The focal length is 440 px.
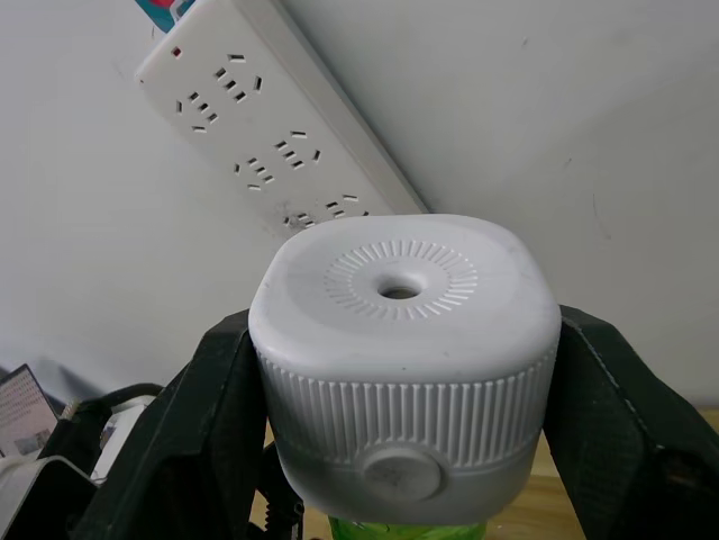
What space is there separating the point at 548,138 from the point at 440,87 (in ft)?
0.190

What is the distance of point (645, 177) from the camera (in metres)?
0.208

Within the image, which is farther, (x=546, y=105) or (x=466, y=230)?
(x=546, y=105)

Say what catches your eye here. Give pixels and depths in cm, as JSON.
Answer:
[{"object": "mosquito repellent heater", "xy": [401, 360], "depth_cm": 6.4}]

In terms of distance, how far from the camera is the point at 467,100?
211 millimetres

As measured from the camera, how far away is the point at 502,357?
65 millimetres

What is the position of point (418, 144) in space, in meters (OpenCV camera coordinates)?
(0.033, -0.068, 0.238)

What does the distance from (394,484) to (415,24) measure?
0.620ft

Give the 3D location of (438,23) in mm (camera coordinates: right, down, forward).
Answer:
(35, -107, 189)

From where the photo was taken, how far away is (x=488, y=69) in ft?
0.645

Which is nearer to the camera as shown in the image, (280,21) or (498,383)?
(498,383)

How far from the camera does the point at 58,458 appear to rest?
0.407 ft

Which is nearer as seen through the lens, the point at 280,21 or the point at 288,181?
the point at 280,21

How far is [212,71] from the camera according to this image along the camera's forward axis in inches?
8.03

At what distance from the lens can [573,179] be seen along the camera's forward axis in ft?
0.728

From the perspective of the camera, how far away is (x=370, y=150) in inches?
8.64

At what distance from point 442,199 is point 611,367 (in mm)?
203

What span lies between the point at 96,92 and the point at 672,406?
0.349m
